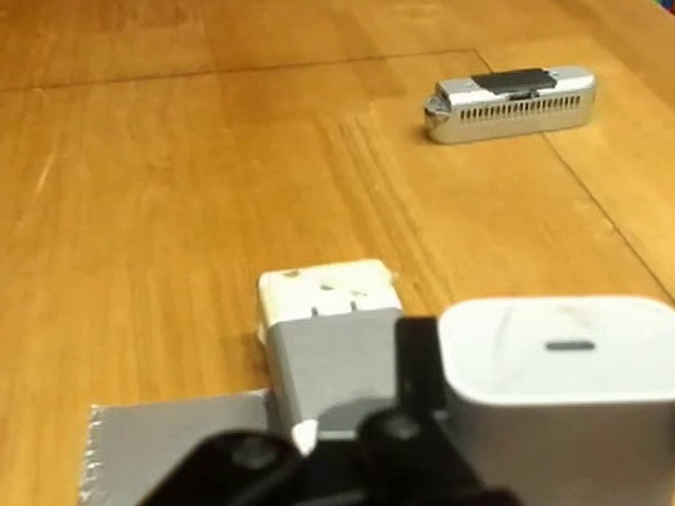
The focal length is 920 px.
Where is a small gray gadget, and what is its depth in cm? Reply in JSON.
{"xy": [514, 102], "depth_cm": 44.6}
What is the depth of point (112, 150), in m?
0.44
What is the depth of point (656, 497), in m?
0.15
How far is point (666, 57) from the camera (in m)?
0.55
